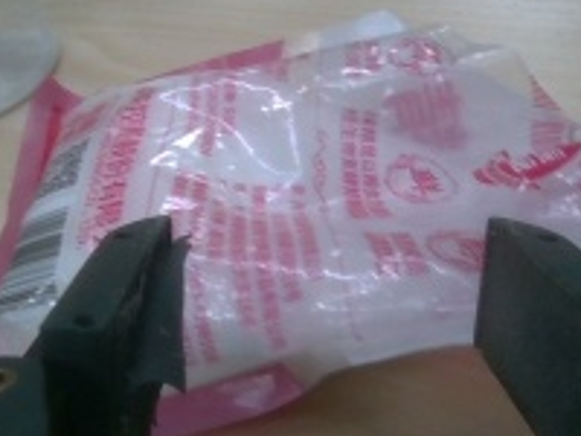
(1) please estimate depth for pixel (370,100)
Measure in inches. Format: JSON
Solution: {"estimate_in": 7.1}
(2) please estimate depth for pixel (236,318)
Measure in inches. Format: JSON
Solution: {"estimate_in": 5.4}
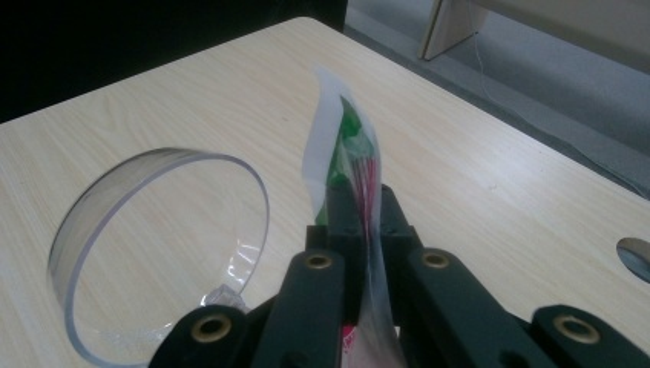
(3) please estimate depth for pixel (151,177)
Measure in inches. Format: JSON
Solution: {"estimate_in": 3.7}
(4) please estimate depth for pixel (247,166)
Measure in inches. Format: JSON
Solution: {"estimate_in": 12.9}
